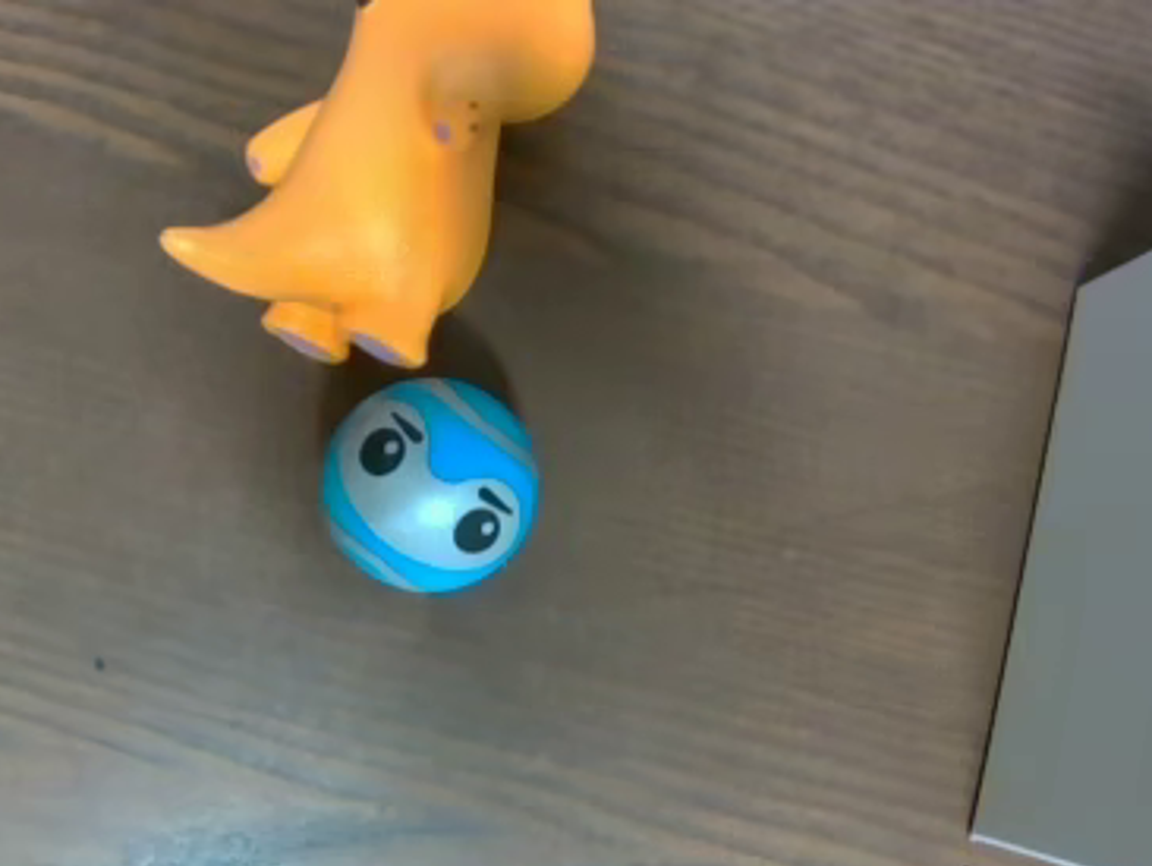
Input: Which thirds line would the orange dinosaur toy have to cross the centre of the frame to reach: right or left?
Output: Right
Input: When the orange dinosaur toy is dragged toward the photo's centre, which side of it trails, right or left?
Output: Left
